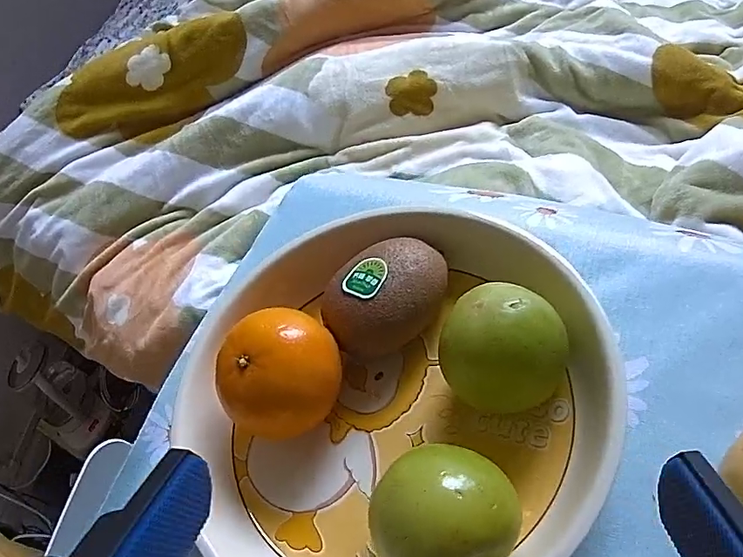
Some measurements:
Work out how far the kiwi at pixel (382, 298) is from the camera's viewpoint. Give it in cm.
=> Approximately 23.1 cm.
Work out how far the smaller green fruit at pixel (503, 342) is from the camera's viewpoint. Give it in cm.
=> Approximately 19.8 cm.
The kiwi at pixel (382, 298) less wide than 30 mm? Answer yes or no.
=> No.
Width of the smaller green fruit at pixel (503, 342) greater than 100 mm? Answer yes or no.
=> No.
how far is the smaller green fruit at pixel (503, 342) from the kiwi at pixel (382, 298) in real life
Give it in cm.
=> Approximately 6.0 cm.
